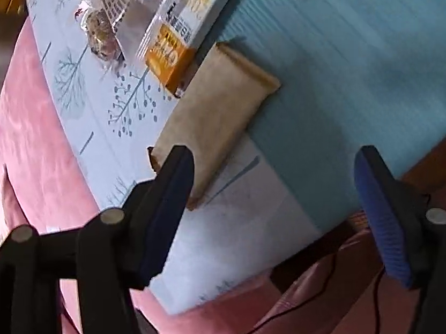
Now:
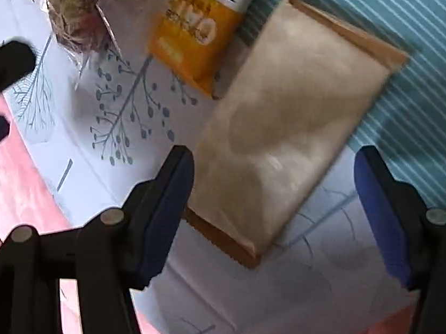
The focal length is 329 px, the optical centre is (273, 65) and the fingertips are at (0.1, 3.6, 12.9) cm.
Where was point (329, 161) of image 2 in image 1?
[234, 141]
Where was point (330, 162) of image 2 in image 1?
[234, 142]
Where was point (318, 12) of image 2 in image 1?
[232, 53]
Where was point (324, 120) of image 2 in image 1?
[229, 116]
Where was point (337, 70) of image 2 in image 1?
[239, 89]
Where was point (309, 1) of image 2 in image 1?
[230, 46]
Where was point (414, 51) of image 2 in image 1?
[286, 80]
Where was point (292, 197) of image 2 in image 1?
[212, 163]
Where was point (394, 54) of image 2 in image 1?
[272, 81]
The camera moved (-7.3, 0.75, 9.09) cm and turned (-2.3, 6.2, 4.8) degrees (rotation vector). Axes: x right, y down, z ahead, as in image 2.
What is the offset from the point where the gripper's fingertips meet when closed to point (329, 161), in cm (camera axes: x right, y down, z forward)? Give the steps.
Match in image 1: (234, 141)
Lens distortion: small
With the camera's turn undone = (234, 141) rotated by (2.3, -6.2, -4.8) degrees = (204, 133)
Parallax in x = 204 - 329 = -125 px
Pixels from centre = 204 - 273 = -69 px
Depth = (focal length × move right - pixels from centre × move ahead) / parallax = (329 × (-7.3) - (-69) × 9.09) / (-125) = (-2401.7 - (-627.21)) / (-125) = -1774.49 / (-125) = 14.2 cm
Right of the camera ≈ 2.5 cm
Down from the camera ≈ 4.3 cm
From the fingertips = (right, down, depth) - fingertips = (2.5, 4.3, 14.2) - (0.1, 3.6, 12.9) = (2.4, 0.7, 1.3) cm
Would closing now pinch that exact spot? maybe
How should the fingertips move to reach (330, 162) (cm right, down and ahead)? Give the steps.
Match in image 1: (234, 142)
Lens distortion: small
With the camera's turn undone = (234, 142) rotated by (2.3, -6.2, -4.8) degrees = (204, 134)
Parallax in x = 204 - 330 = -126 px
Pixels from centre = 204 - 273 = -69 px
Depth = (focal length × move right - pixels from centre × move ahead) / parallax = (329 × (-7.3) - (-69) × 9.09) / (-126) = (-2401.7 - (-627.21)) / (-126) = -1774.49 / (-126) = 14.1 cm
Right of the camera ≈ 2.5 cm
Down from the camera ≈ 4.3 cm
From the fingertips = (right, down, depth) - fingertips = (2.5, 4.3, 14.1) - (0.1, 3.6, 12.9) = (2.4, 0.7, 1.2) cm
Would closing now pinch that exact spot? maybe
